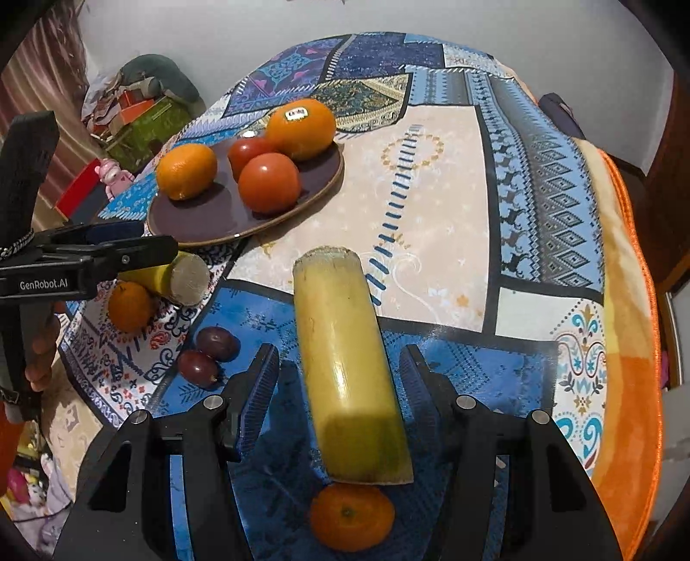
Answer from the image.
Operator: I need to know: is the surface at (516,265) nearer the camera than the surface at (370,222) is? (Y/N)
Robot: Y.
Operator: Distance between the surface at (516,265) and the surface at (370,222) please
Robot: 9.7 cm.
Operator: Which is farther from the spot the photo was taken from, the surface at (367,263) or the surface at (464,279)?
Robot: The surface at (367,263).
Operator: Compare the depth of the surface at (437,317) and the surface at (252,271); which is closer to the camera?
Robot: The surface at (437,317).
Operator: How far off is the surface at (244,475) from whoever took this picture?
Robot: 10.2 cm.
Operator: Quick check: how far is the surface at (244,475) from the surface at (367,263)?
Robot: 13.6 cm.
